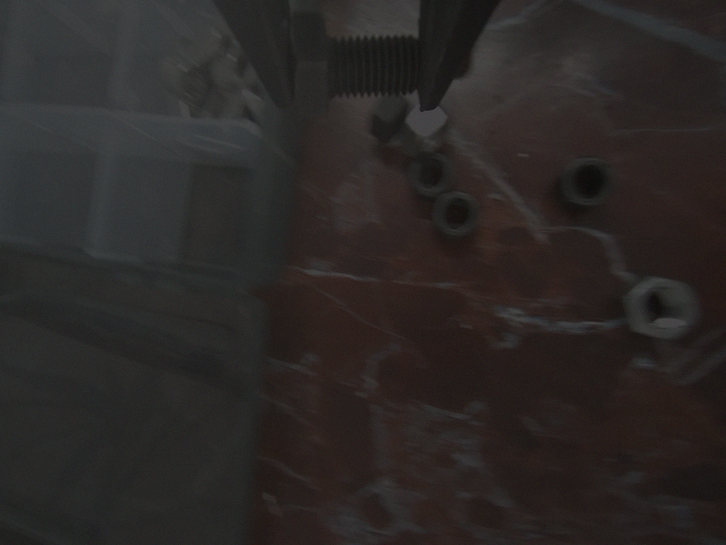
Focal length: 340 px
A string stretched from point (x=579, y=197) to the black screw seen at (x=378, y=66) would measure 12 centimetres.
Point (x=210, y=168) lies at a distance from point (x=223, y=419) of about 14 centimetres.
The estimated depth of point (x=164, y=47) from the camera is 18 centimetres.
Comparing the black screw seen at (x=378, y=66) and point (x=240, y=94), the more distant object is point (x=240, y=94).
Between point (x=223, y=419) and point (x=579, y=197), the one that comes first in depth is point (x=579, y=197).
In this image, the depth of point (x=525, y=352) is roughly 17 centimetres.
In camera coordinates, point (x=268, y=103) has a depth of 15 centimetres.
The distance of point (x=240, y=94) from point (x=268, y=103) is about 3 centimetres.
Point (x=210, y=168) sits 20 centimetres from the camera.
